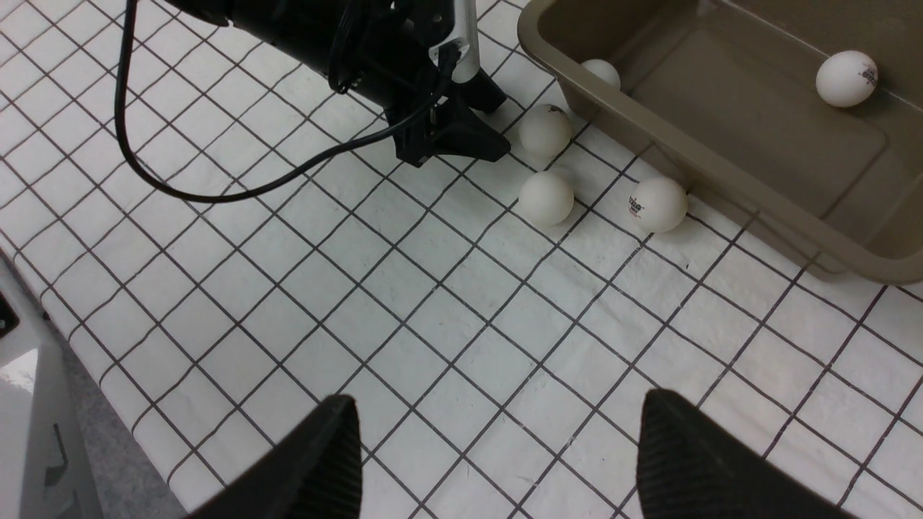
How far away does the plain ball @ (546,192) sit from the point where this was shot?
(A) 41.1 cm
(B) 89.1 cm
(A)

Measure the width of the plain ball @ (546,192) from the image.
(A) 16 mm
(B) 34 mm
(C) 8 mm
(B)

